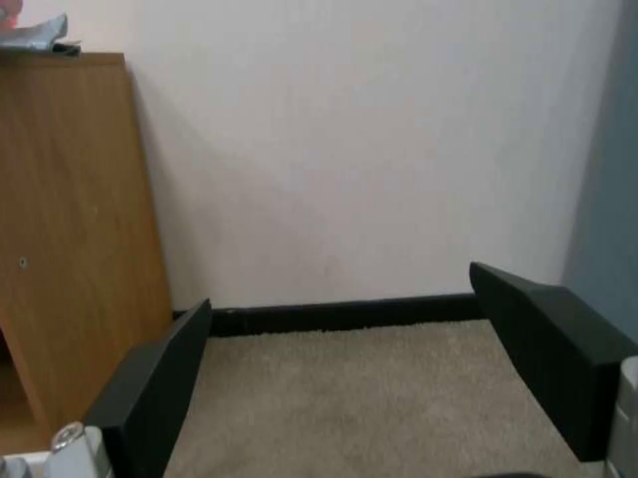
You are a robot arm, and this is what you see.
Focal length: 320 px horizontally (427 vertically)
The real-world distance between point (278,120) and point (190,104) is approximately 155 mm.
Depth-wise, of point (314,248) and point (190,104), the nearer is point (190,104).
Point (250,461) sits 498 mm from the camera.
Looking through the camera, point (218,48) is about 536 mm away.
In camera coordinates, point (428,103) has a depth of 567 mm.
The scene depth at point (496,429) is 521 mm.
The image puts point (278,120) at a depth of 572 mm.
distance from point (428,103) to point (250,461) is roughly 536 mm
